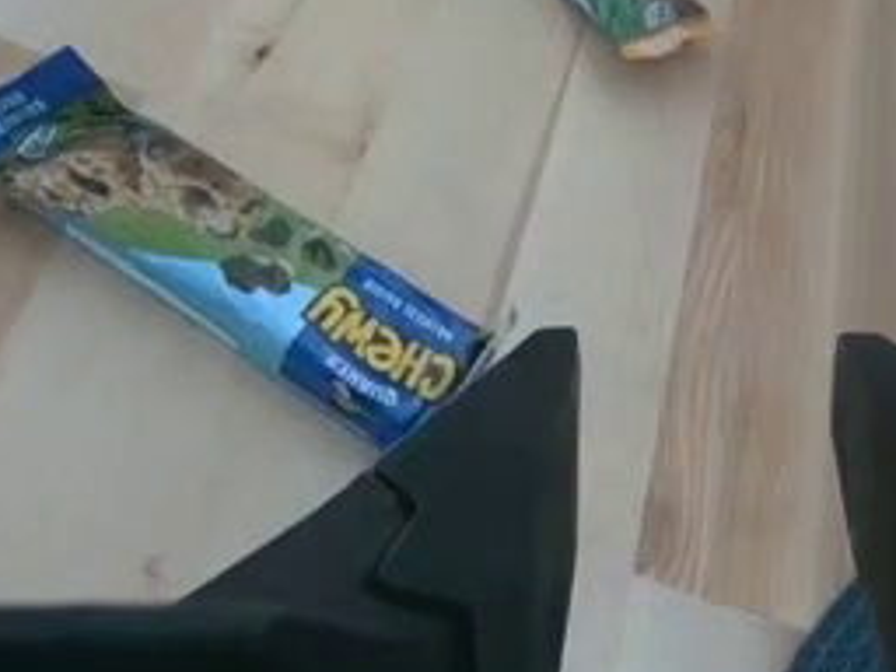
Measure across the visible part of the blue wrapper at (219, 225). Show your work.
Real size: about 2.9 cm
Edge pixels: (169, 300), (248, 184)
Size in pixels = sqrt((248 - 169)^2 + (300 - 184)^2) = 140 px
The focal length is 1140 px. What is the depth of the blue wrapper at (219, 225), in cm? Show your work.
Depth = focal length * real size / size in pixels = 1140 * 2.9 / 140 = 23.6 cm
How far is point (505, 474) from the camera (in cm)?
7.4
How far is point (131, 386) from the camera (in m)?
0.230
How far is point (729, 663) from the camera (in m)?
0.243
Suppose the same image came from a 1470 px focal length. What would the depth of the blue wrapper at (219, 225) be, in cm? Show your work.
Depth = focal length * real size / size in pixels = 1470 * 2.9 / 140 = 30.4 cm
